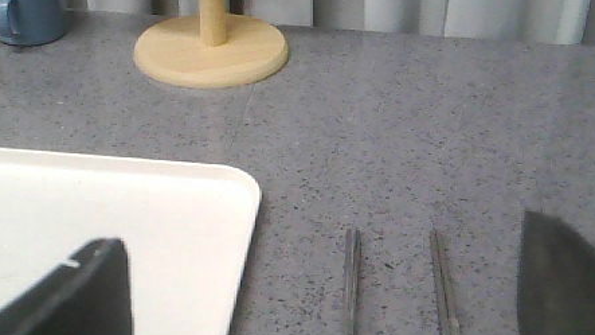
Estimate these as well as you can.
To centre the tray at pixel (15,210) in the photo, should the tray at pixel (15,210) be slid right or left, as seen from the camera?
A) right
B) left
A
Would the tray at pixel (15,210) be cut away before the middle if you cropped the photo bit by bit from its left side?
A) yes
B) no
A
